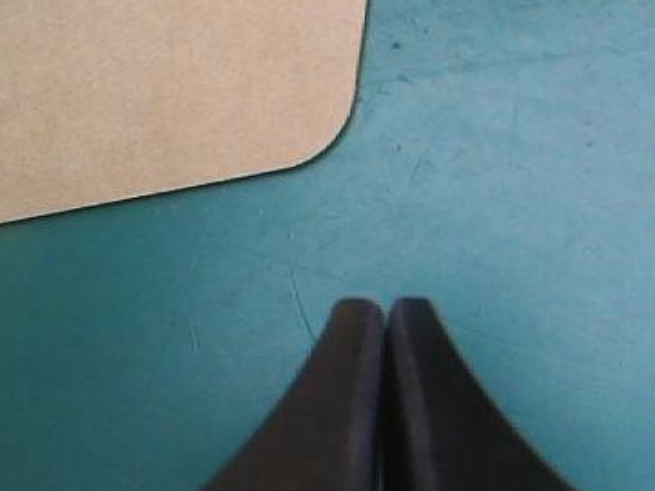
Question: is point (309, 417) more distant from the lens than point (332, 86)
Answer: No

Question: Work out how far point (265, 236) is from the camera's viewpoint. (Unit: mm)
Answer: 202

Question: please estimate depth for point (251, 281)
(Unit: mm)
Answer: 202

